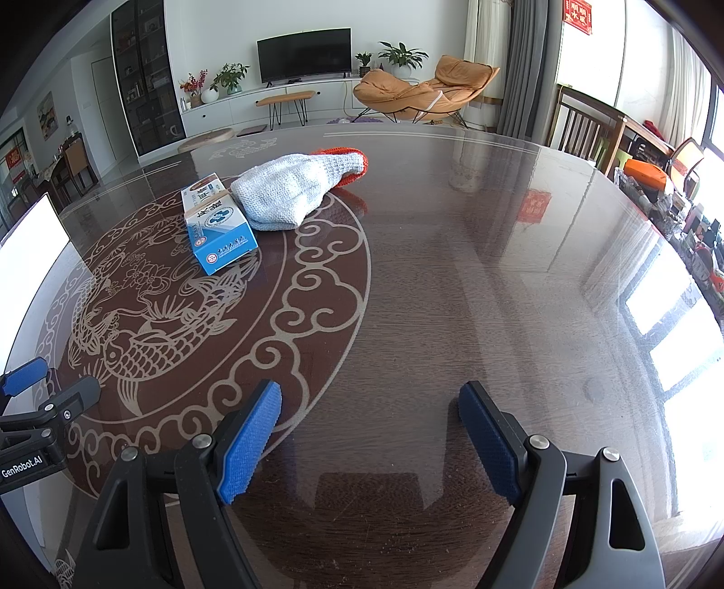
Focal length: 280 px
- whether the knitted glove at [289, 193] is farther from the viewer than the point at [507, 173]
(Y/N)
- N.
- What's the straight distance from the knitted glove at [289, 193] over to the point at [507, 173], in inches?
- About 10.2 in.
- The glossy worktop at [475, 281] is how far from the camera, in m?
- 0.166 m, roughly.
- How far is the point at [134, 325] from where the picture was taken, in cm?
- The camera is 14.6 cm from the point at [134, 325].
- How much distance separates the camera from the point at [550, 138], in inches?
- 61.7 in from the camera.
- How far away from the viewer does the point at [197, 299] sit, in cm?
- Somewhere near 15.9 cm.
